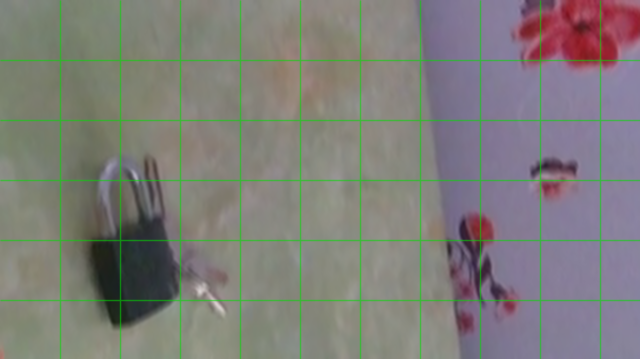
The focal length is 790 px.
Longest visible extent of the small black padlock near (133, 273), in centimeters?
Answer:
I'd guess 5.0 cm.
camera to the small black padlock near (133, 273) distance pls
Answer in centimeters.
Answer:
Its depth is about 24.7 cm.
